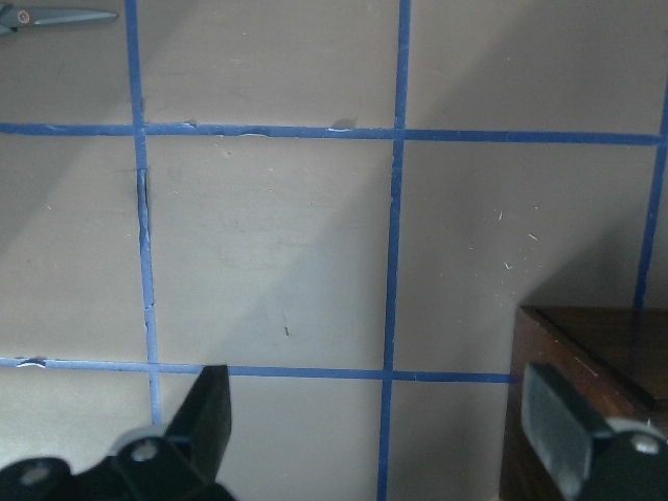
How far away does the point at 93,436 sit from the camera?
0.51 meters

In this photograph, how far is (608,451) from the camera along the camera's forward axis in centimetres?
9.5

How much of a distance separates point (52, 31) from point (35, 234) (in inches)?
7.27

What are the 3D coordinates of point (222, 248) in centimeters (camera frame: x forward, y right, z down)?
(46.5, -10.6, -0.2)

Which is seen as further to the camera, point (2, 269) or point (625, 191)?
point (2, 269)

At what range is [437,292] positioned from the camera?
468 mm

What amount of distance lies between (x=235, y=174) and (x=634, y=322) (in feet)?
1.23

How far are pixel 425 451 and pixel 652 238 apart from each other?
0.30m

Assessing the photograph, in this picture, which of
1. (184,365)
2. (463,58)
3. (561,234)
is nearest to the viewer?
(463,58)

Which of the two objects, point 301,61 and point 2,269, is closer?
point 301,61

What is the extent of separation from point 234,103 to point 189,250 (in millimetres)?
143

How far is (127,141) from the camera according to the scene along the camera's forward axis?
1.470 feet

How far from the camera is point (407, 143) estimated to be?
0.44 meters

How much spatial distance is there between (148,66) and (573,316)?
43.6 cm

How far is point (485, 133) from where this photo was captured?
43.8cm

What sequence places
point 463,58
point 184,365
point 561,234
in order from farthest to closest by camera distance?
point 184,365 → point 561,234 → point 463,58

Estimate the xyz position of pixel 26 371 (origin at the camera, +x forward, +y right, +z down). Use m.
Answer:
(0.497, -0.310, 0.122)

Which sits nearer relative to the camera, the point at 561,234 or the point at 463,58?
the point at 463,58

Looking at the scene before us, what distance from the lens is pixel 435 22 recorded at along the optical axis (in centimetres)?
42.1

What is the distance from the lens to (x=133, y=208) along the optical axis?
0.46m

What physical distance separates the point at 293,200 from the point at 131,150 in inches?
6.08

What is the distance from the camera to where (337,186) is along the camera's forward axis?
0.45m

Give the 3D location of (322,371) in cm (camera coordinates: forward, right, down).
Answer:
(48.7, -1.1, 12.1)
